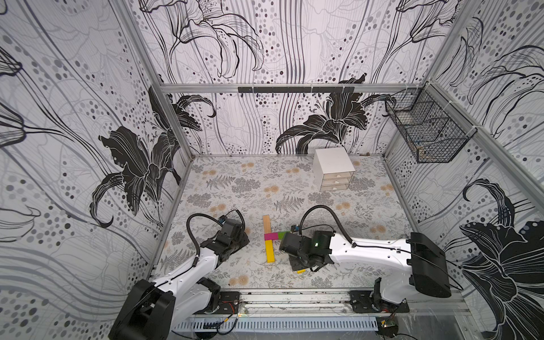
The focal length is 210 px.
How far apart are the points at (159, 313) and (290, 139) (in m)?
0.97
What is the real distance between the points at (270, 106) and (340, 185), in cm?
53.5
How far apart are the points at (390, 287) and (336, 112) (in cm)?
80.3
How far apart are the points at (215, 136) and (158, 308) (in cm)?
91.1
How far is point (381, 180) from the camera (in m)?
1.13
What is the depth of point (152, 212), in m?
0.92
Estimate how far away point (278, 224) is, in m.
0.96
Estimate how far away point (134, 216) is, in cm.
80.9
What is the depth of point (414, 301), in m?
0.76
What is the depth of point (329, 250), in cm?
52.6
